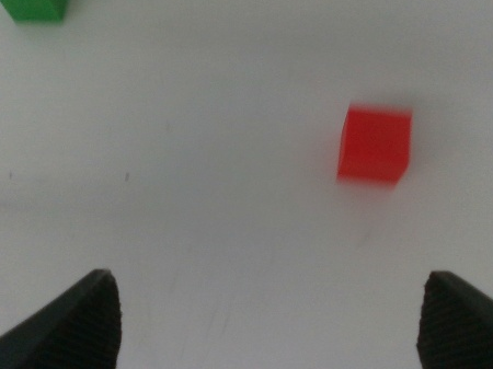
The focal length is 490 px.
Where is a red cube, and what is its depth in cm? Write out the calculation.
Position in the image: (375, 145)
Opposite edges: (371, 184), (379, 107)
Size in the image = √((379 − 371)² + (184 − 107)²) = 77 px
True size ≈ 6.5 cm
Depth = focal length × true size / size in the image = 490 × 6.5 / 77 = 41.4 cm
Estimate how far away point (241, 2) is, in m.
0.502
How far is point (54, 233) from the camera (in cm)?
41.7
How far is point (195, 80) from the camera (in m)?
0.467
